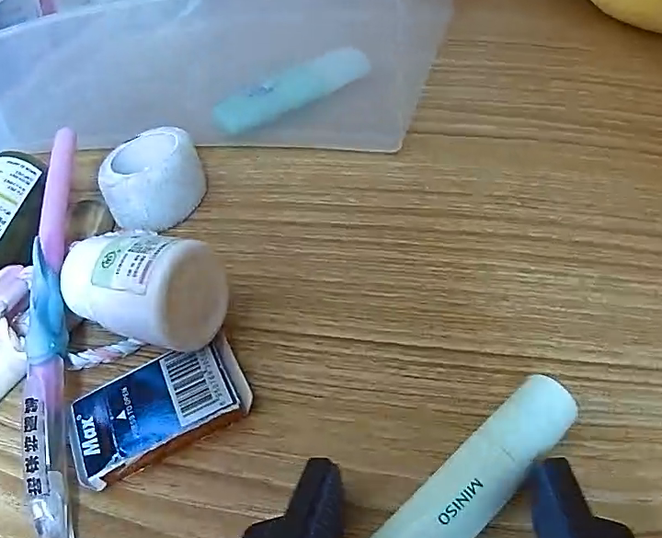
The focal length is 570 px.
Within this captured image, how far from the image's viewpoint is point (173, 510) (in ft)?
0.425

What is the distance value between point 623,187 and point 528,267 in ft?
0.191

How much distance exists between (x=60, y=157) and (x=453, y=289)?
148mm

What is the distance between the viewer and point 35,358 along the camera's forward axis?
14.6 cm

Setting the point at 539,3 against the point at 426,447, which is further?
the point at 539,3

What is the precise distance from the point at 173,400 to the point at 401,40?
0.133m

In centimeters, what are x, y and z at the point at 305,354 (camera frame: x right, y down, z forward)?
(-0.7, 2.3, 15.7)

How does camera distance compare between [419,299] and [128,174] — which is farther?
[128,174]

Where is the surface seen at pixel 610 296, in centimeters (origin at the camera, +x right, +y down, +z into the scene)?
(8.2, 0.7, 15.3)

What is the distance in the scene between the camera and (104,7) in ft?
0.642

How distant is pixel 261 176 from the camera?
0.221m

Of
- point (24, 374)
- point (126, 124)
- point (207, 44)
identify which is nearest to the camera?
point (24, 374)

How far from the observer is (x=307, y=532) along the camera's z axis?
86 millimetres

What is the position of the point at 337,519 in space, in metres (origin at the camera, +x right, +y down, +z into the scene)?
(0.000, 0.049, 0.106)

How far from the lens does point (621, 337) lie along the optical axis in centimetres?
14.3

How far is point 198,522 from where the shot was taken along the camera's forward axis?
126 millimetres

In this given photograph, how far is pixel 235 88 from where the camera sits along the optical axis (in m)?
0.213

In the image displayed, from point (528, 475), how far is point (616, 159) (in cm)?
14.1

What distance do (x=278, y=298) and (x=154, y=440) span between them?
58 millimetres

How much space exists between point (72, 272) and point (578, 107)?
0.210 meters

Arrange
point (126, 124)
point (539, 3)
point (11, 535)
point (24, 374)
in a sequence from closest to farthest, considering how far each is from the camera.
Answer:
point (11, 535) → point (24, 374) → point (126, 124) → point (539, 3)

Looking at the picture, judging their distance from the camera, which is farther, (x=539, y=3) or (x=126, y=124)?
(x=539, y=3)

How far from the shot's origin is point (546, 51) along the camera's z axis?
0.269 meters
